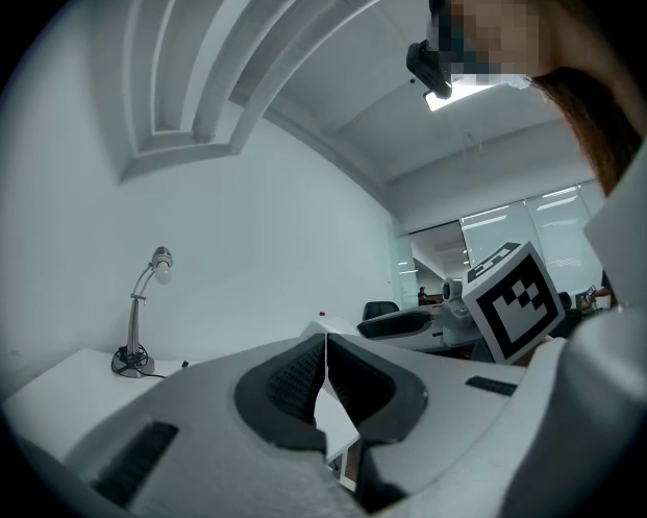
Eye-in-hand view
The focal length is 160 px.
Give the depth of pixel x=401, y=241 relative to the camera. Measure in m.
2.302 m

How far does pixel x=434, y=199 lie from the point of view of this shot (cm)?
223.7 cm

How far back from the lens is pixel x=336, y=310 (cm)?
112.1 cm

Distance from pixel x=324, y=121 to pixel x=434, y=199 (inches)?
83.7 in

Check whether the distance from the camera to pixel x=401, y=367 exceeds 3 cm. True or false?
true

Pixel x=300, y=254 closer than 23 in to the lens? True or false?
false

